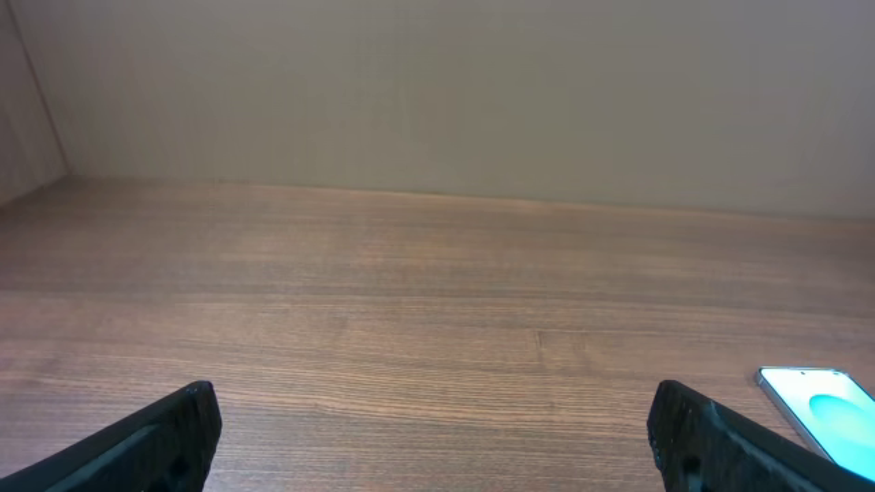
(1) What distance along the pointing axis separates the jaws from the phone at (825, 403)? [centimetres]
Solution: About 16.5 cm.
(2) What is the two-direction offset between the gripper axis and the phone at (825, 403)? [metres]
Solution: Right: 0.280 m and down: 0.169 m.
